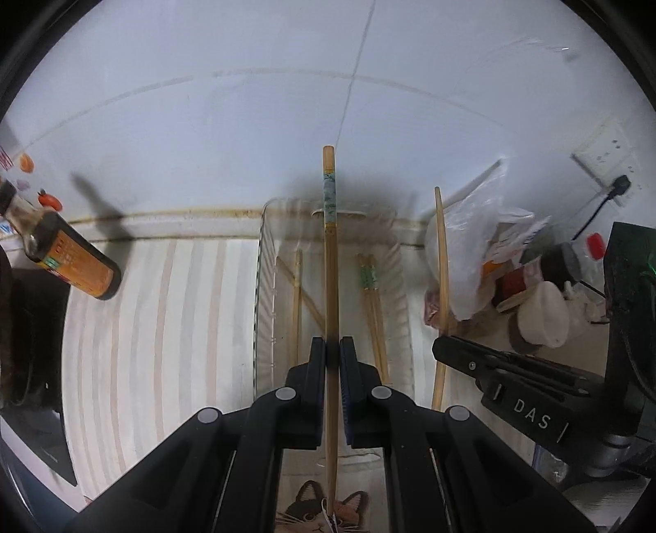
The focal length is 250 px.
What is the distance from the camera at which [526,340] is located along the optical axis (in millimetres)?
214

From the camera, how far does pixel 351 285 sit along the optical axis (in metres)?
0.33

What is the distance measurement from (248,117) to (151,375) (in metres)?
0.32

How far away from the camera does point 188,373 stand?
264 mm

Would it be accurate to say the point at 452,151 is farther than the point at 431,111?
Yes

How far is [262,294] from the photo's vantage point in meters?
0.31

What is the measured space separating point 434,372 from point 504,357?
0.20m

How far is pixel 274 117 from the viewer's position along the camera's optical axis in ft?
0.57

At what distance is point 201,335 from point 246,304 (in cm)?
7.2

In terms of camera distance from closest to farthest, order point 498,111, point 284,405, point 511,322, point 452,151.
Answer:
point 284,405 → point 498,111 → point 452,151 → point 511,322

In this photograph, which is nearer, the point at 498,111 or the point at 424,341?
the point at 498,111

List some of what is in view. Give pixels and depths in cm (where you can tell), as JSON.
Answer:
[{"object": "clear tray", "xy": [262, 295]}, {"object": "striped tabletop", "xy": [164, 328], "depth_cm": 27.6}, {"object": "plain chopstick", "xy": [442, 287]}, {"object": "plastic bag", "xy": [471, 246], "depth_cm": 22.8}, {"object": "dark sauce bottle", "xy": [65, 254]}]

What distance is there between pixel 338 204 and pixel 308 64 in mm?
179

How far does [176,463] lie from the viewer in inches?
1.76

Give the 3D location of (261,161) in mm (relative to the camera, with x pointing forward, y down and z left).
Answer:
(223, -116, 67)

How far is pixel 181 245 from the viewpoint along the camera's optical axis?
0.32 m

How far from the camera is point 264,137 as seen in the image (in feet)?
0.64

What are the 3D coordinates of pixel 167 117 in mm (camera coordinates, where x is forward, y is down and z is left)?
(150, -140, 141)
